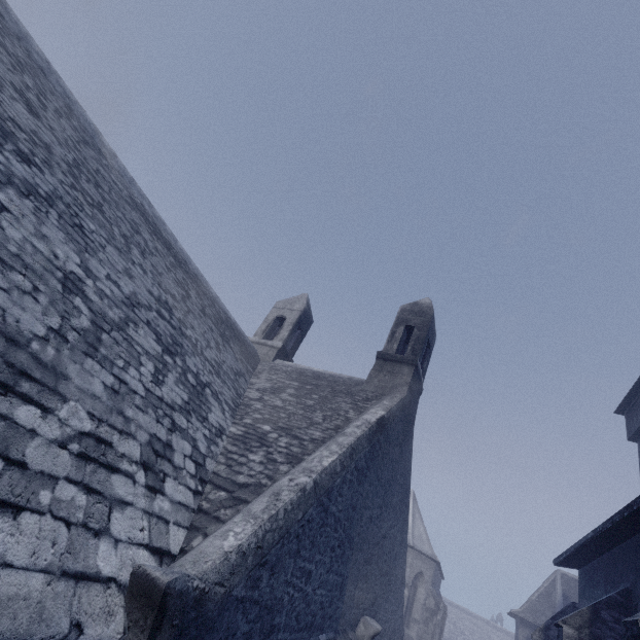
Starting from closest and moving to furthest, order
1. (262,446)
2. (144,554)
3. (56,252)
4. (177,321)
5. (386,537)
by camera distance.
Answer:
1. (144,554)
2. (56,252)
3. (262,446)
4. (177,321)
5. (386,537)

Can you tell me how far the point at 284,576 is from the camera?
404cm

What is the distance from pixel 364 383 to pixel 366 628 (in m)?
5.93

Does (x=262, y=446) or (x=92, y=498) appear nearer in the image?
(x=92, y=498)

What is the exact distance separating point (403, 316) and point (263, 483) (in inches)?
330

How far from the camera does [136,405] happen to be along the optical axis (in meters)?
3.92

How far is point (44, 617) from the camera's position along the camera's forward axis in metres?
1.99

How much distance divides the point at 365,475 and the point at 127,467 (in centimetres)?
475

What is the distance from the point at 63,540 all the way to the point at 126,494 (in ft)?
2.54

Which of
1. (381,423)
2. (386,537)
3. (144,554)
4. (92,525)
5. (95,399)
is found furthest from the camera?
(386,537)

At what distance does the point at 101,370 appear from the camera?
11.9ft

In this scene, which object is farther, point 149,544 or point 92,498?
point 149,544

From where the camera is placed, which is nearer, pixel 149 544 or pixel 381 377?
pixel 149 544

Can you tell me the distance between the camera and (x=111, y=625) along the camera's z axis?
235 cm

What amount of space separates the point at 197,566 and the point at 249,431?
349 cm

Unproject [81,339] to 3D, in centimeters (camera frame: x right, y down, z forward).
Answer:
(-258, 21, 357)

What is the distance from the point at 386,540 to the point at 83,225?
33.5 ft

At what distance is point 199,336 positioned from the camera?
7305 millimetres

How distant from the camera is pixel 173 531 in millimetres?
3491

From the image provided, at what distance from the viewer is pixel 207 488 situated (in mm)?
4522

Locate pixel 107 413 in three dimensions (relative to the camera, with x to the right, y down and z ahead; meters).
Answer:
(-2.19, 0.97, 3.40)

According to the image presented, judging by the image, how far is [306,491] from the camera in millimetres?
4380

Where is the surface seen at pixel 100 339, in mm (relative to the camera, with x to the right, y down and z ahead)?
(-2586, 230, 3879)
